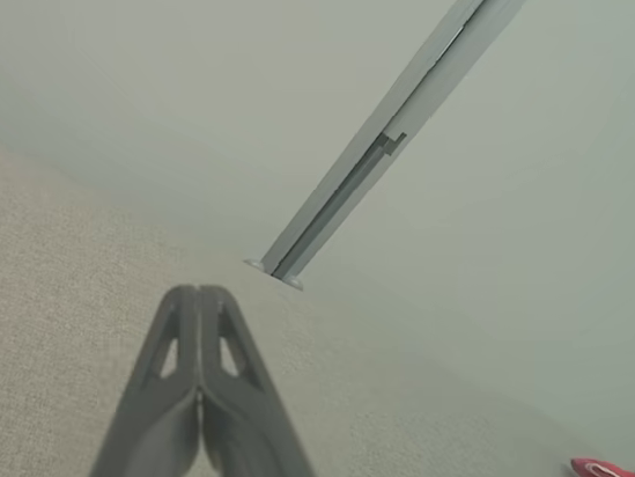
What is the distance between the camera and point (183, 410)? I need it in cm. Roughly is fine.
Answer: 8 centimeters
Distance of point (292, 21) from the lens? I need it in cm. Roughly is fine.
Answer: 70 centimeters
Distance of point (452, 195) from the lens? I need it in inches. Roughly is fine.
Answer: 35 inches
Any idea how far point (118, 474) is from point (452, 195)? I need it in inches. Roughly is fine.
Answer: 33 inches
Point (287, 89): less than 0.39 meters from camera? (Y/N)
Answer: N
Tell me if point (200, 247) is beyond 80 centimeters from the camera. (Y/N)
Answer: N
